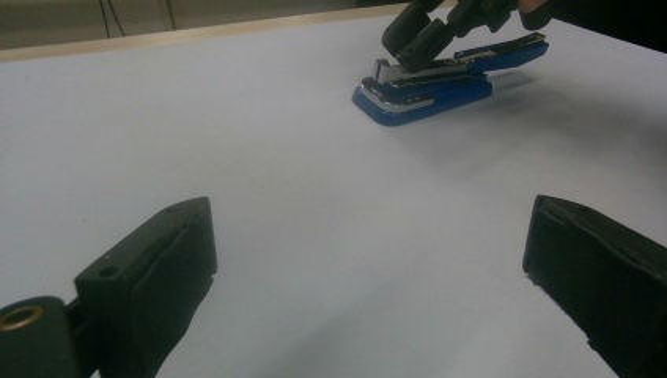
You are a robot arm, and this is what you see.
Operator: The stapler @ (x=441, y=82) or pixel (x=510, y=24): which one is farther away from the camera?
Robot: pixel (x=510, y=24)
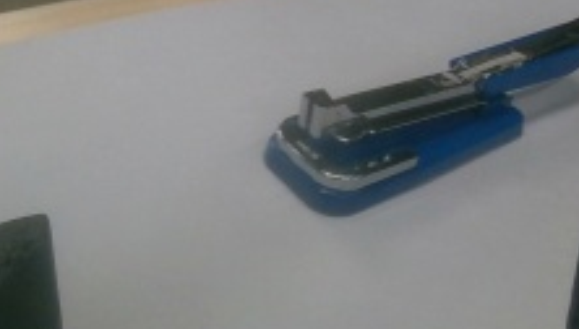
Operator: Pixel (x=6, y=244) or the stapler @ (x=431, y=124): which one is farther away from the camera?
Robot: the stapler @ (x=431, y=124)
